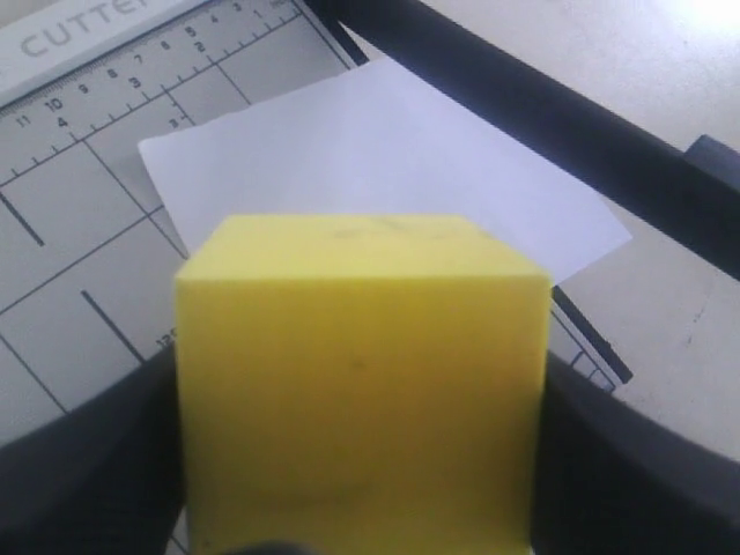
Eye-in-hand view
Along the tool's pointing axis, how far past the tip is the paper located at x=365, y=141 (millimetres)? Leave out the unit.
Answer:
105
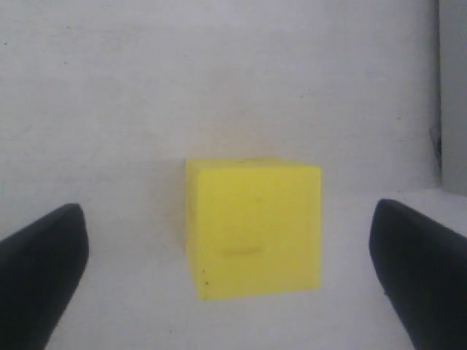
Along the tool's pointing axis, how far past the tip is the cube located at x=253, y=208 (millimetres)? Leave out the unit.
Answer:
43
